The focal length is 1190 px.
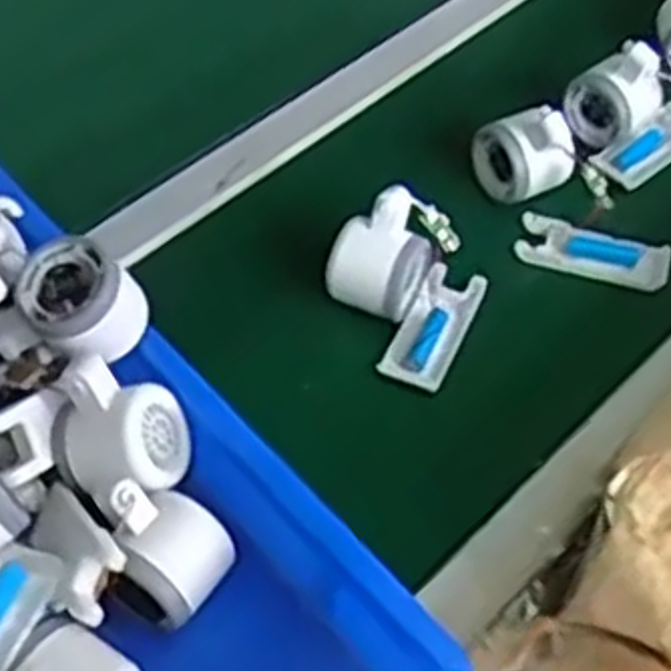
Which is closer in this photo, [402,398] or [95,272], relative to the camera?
[95,272]

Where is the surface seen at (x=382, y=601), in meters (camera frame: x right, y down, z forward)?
(0.023, 0.131, 0.579)

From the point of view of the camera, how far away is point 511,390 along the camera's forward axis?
75.3 centimetres

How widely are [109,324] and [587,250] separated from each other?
0.345m

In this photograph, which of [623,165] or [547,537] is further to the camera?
[623,165]

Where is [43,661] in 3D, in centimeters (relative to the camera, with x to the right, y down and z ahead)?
(-13.7, 15.3, 55.6)

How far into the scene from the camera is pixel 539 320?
2.579ft

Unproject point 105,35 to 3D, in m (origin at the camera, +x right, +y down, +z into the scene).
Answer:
(-0.231, -0.302, 1.203)

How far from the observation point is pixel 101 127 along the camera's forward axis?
123.6cm

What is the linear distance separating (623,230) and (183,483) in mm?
378

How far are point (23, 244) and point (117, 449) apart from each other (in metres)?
0.170

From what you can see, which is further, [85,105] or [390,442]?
[85,105]

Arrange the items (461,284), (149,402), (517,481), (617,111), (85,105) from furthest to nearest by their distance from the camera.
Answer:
(85,105) > (617,111) > (461,284) > (517,481) > (149,402)

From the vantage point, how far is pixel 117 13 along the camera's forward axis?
1.195 metres

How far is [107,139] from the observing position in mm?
1240

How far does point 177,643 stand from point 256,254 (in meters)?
0.262

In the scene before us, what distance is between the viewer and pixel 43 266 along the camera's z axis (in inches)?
25.62

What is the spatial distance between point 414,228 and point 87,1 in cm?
57.1

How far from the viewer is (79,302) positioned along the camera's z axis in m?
0.635

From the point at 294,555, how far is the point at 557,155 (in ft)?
1.180

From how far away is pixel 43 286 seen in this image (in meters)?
0.645

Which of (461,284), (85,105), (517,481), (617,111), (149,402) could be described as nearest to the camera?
(149,402)

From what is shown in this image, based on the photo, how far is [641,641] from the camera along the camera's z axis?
569 millimetres
